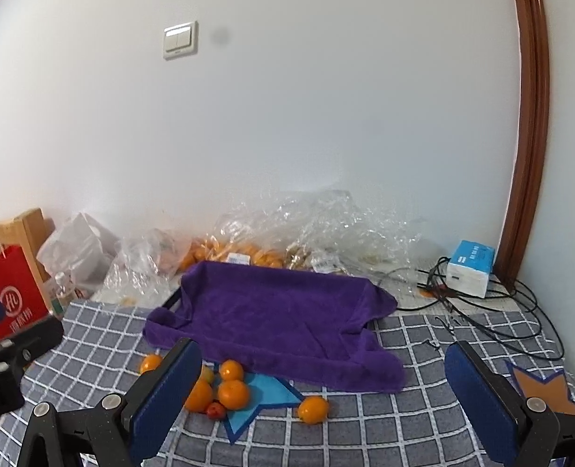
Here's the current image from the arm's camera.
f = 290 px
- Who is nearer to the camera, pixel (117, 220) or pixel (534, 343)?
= pixel (534, 343)
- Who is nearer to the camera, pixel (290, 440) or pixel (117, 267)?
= pixel (290, 440)
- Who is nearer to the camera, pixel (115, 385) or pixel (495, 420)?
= pixel (495, 420)
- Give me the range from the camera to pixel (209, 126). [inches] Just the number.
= 23.7
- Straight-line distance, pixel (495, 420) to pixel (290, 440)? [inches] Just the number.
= 10.7
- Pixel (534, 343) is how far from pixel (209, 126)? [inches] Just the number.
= 30.5
